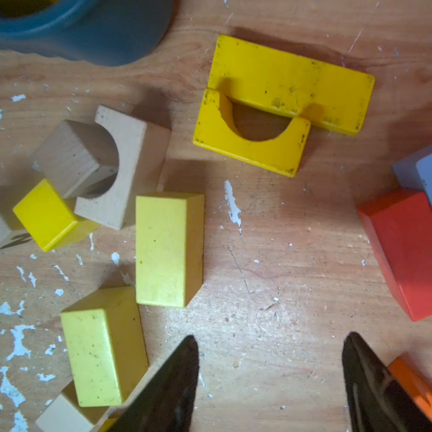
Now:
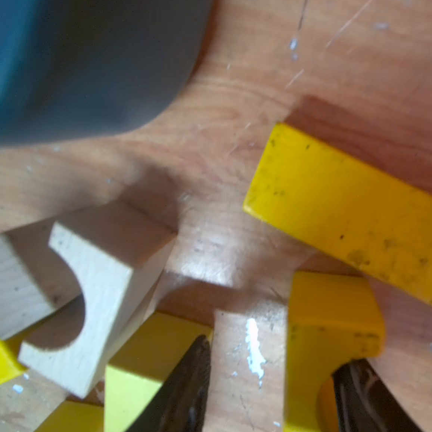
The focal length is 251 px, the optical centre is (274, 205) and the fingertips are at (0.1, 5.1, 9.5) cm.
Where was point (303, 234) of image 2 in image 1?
[244, 95]
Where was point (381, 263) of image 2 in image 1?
[290, 102]
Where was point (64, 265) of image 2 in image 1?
[105, 133]
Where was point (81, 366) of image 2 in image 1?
[117, 202]
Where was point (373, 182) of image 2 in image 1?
[275, 55]
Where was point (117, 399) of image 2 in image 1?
[143, 220]
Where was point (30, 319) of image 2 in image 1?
[83, 175]
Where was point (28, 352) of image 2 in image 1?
[81, 203]
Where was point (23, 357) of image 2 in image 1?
[78, 208]
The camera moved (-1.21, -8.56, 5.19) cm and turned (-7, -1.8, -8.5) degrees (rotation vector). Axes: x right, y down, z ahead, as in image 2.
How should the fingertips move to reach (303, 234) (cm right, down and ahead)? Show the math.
In image 1: (244, 95)
Lens distortion: small, but non-square pixels can throw off triangulation
Depth by eye: about 8.3 cm
Right of the camera = (x - centre x) * depth / focal length = (303 - 274) * 8.3 / 251 = 1.0 cm
Down from the camera = (y - centre y) * depth / focal length = (234 - 205) * 8.3 / 251 = 1.0 cm
From the fingertips = (right, down, depth) - fingertips = (1.0, 1.0, 8.3) - (0.1, 5.1, 9.5) = (0.9, -4.1, -1.2) cm
If I closed now, would that point be between the fingertips? no
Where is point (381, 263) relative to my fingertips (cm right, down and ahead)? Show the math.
In image 1: (290, 102)
Lens distortion: small, but non-square pixels can throw off triangulation
Depth by eye: about 8.1 cm
Right of the camera: about 3.5 cm
Down from the camera: about 1.7 cm
From the fingertips = (right, down, depth) - fingertips = (3.5, 1.7, 8.1) - (0.1, 5.1, 9.5) = (3.4, -3.4, -1.4) cm
If I closed now, would that point be between the fingertips? no
